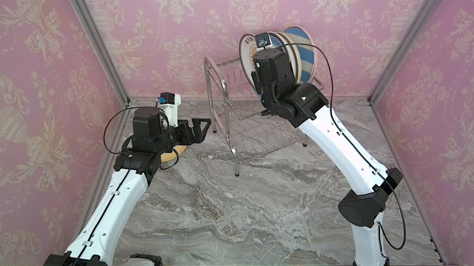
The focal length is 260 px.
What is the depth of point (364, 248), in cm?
60.5
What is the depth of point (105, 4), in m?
0.921
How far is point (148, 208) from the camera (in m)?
0.905
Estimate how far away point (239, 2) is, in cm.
91.6
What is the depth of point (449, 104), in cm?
84.0
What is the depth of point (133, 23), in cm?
98.0
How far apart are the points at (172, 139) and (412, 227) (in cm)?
83.0
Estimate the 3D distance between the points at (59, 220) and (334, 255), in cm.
87.2
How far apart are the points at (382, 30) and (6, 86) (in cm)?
120.9
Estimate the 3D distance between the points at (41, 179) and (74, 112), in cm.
25.2
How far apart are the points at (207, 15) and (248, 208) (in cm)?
70.8
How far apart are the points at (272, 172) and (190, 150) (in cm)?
34.3
